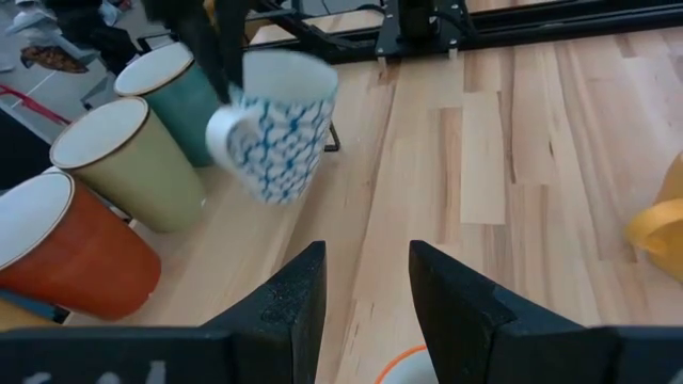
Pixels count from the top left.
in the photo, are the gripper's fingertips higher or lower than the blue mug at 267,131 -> lower
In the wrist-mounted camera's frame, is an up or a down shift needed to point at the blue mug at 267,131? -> up
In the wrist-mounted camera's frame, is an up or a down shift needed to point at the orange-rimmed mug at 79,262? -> down
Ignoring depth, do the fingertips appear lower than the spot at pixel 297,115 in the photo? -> yes
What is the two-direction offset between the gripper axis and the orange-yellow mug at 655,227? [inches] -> 7.7 inches to the right; 1.7 inches down
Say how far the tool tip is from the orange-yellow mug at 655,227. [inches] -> 8.9 inches
